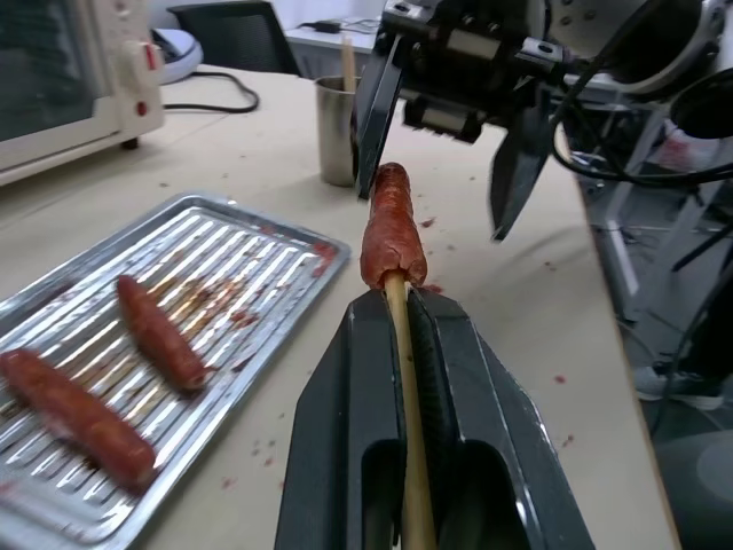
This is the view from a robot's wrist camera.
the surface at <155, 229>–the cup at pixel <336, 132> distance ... 0.166 metres
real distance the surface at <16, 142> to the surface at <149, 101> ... 0.131 metres
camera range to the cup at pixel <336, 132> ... 0.383 metres
